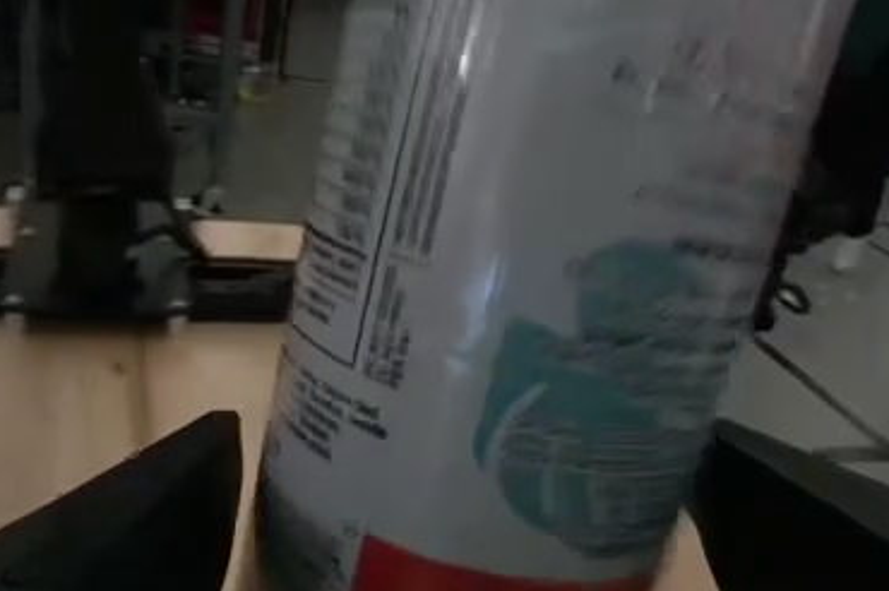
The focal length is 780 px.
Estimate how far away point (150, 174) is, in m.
0.523
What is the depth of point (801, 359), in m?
2.791
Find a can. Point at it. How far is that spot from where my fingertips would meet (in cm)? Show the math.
Where the fingertips would meet: pixel (486, 458), depth ≈ 11.0 cm
Can: pixel (592, 27), depth ≈ 7.4 cm
Forward = object depth - fingertip depth = 7.4 - 11.0 = -3.6 cm
Right of the fingertips ≈ 0.7 cm
Down from the fingertips ≈ -4.7 cm
Distance = sqrt(forward^2 + right^2 + down^2) = sqrt((-3.6)^2 + 0.7^2 + (-4.7)^2) = 6.0 cm
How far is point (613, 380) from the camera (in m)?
0.081
